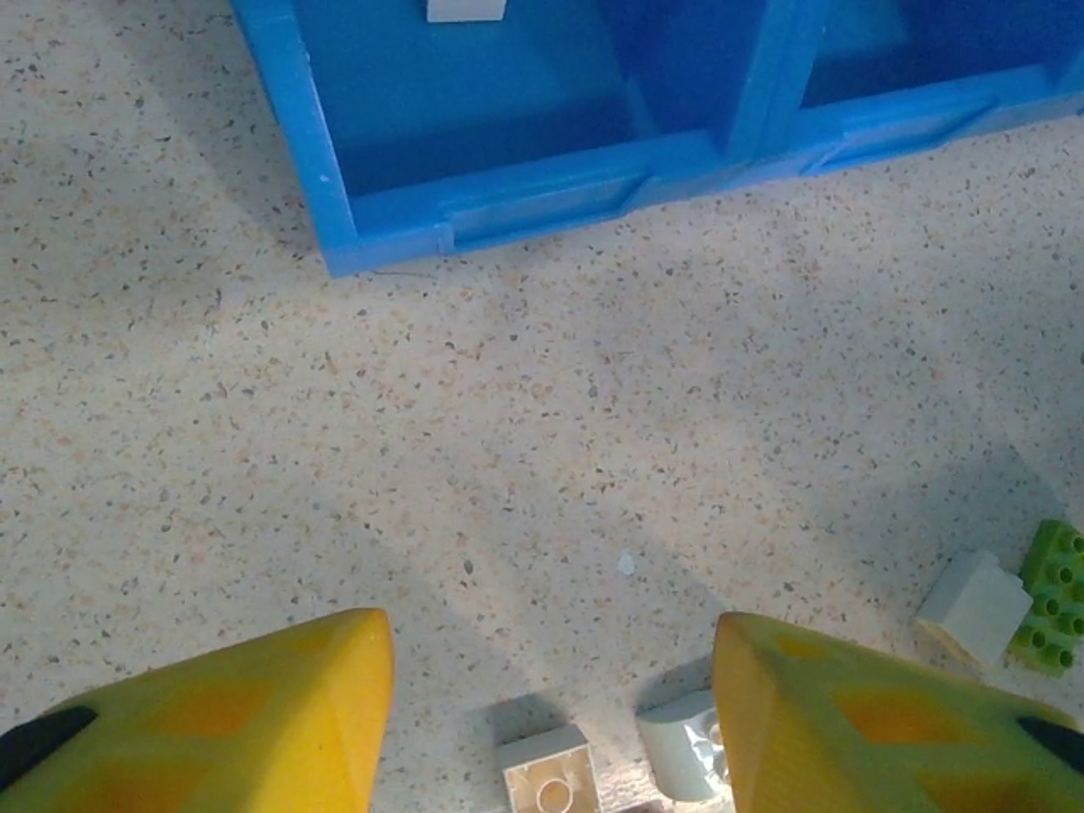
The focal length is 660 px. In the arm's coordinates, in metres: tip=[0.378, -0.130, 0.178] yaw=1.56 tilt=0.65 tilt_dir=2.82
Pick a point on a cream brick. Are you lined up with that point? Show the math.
Cream brick: pixel (544, 779)
Spot straight below the gripper: (454, 551)
Offset right in the image ≈ 0.032 m
Offset up in the image ≈ -0.078 m
Image right, in the arm's axes = (cos(yaw), sin(yaw)) = (cos(1.56), sin(1.56)) = (0.011, 1.000)
Image up, in the arm's axes = (-sin(yaw), cos(yaw)) = (-1.000, 0.011)
Move = offset right × image right + offset up × image up = 0.032 × (0.011, 1.000) + (-0.078) × (-1.000, 0.011) = (0.078, 0.031) m
Target = tip + move = (0.378, -0.130) + (0.078, 0.031) = (0.456, -0.099) m
Length of the move = √(0.078² + 0.031²) = 0.084 m
Lined up (within 0.02 m)? 0.084 ≥ 0.02, so no
